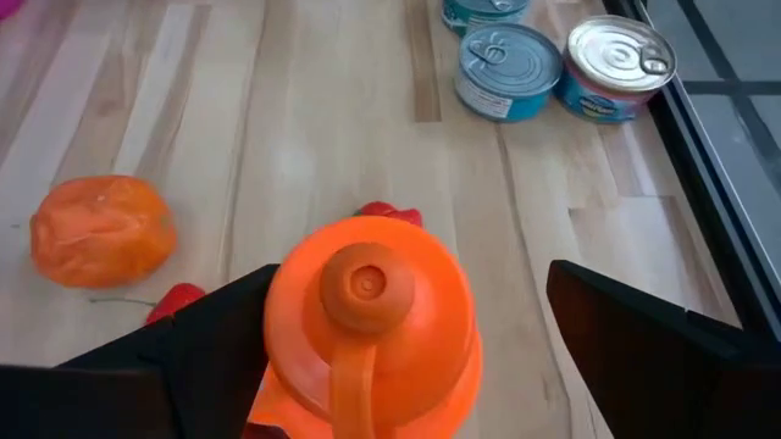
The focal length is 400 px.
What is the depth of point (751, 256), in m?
0.27
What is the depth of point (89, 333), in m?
0.25
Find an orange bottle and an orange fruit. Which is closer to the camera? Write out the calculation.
Orange bottle: pixel (372, 377), depth: about 7.8 cm
Orange fruit: pixel (101, 224), depth: about 22.6 cm
Compare the depths: 7.8 < 22.6
Closer to the camera: orange bottle
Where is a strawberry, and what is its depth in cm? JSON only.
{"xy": [188, 290], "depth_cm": 24.1}
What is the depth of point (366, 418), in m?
0.07
